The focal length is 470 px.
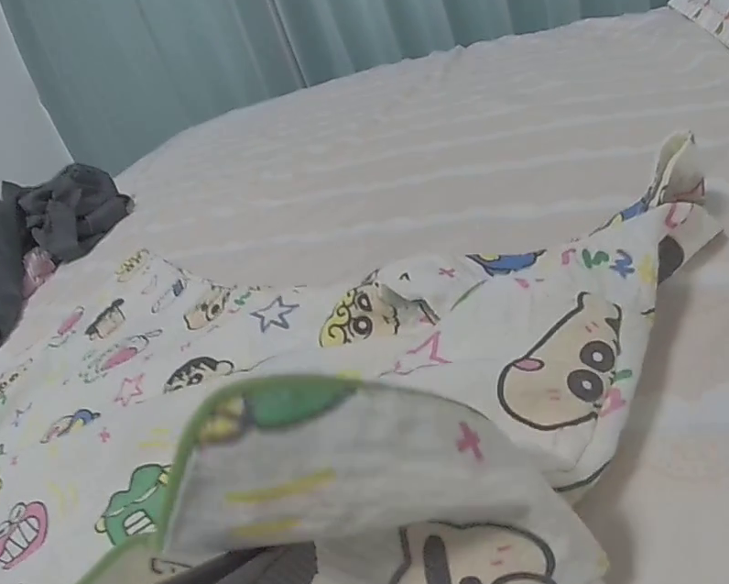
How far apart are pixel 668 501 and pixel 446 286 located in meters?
0.113

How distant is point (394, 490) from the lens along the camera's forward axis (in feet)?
0.270

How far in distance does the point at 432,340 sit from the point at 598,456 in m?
0.083

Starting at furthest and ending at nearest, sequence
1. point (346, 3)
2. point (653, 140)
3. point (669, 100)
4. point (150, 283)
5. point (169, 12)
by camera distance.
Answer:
point (169, 12)
point (346, 3)
point (150, 283)
point (669, 100)
point (653, 140)

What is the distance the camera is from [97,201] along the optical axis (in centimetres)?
77.1

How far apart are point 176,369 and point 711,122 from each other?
39.6 cm

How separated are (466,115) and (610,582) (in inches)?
18.83

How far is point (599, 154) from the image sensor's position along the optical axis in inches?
11.66

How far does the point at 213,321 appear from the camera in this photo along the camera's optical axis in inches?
12.00

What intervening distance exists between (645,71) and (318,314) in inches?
17.48

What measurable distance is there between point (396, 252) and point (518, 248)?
7.9 cm

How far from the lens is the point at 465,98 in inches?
22.20

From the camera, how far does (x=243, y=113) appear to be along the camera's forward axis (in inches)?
52.32

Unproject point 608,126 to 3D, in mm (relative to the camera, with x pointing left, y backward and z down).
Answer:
(-189, -333, -137)

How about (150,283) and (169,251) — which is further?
(169,251)

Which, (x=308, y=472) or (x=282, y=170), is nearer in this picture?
(x=308, y=472)

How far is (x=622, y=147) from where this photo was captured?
294 mm

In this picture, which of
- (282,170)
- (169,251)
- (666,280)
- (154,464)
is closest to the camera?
(666,280)

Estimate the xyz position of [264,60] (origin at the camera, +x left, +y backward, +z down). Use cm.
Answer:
(39.2, -164.9, -80.9)

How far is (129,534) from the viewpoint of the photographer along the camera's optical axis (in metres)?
0.179

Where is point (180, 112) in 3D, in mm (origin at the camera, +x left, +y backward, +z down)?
(804, -1983, -736)

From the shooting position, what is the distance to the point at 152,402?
24.5 centimetres
